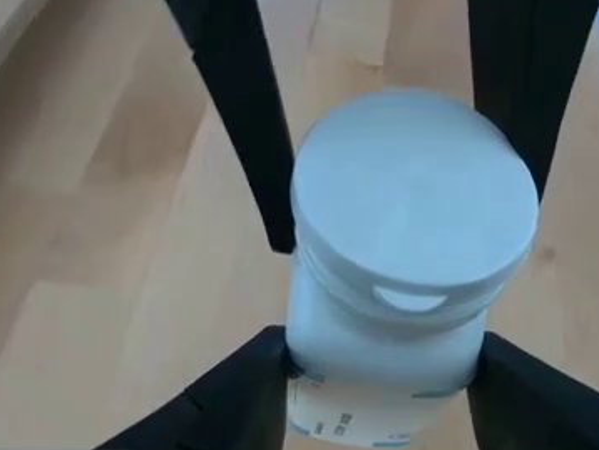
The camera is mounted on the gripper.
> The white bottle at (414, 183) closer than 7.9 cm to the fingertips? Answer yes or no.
Yes.
